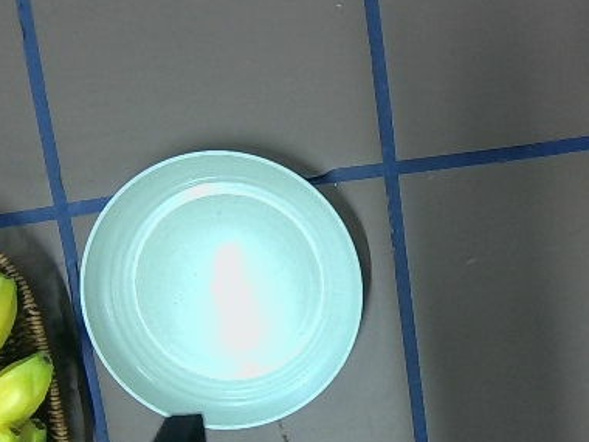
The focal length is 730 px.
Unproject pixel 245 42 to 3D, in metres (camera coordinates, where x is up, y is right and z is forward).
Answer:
(0.123, -0.033, 0.513)

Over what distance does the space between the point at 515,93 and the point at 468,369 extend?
201 mm

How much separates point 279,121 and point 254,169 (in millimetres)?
40

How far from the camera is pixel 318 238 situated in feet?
1.674

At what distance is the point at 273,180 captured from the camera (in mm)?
505

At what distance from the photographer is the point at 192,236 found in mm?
525

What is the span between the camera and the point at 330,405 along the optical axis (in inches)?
21.05

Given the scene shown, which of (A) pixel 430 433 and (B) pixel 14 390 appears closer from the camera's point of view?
(B) pixel 14 390

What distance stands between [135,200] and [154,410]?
5.84 inches

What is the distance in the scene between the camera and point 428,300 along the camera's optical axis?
51.8 cm

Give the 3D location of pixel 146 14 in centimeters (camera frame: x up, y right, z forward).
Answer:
(14.1, -10.1, 51.8)

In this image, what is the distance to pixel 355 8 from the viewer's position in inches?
19.78

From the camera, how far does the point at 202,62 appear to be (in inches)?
20.39

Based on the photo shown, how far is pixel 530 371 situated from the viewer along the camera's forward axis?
0.516 meters

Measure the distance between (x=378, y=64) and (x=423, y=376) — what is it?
227mm

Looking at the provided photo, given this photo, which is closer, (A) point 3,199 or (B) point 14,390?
(B) point 14,390

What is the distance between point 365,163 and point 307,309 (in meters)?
0.112

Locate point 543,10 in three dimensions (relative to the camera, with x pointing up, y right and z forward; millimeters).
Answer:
(145, 170, 489)

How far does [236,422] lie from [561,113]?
31.7cm

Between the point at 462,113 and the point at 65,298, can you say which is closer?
the point at 462,113

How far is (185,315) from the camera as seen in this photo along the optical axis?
1.744 ft
